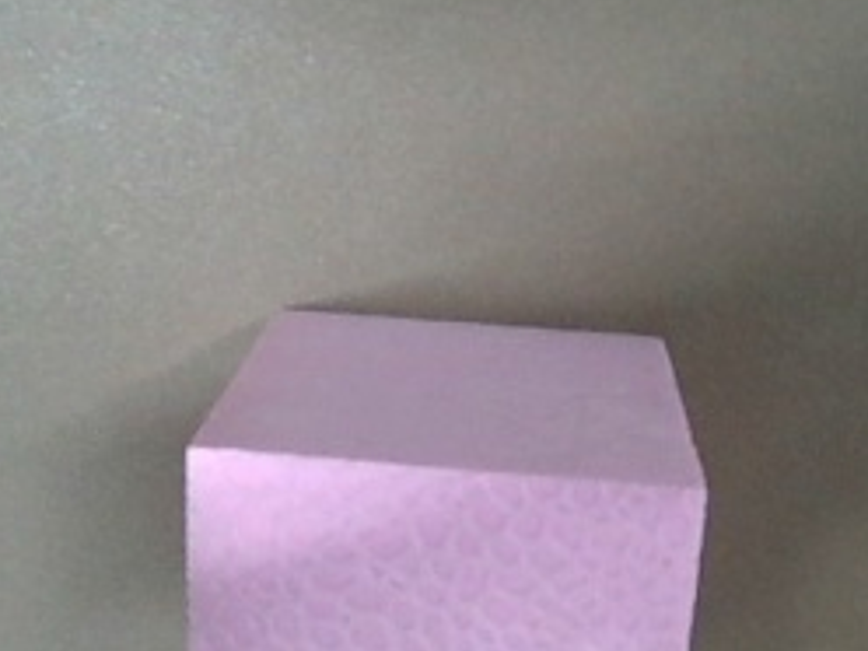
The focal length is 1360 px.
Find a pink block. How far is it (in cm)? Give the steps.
Pixel: (442, 512)
Edge pixels: (189, 601), (688, 641)
Span in pixels = sqrt((688 - 189)^2 + (641 - 601)^2) = 501 px
True span ≈ 5.7 cm
Depth = focal length * true span / span in pixels = 1360 * 5.7 / 501 = 15.5 cm
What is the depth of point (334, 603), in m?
0.15
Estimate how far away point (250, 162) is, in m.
0.20
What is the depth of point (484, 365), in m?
0.19
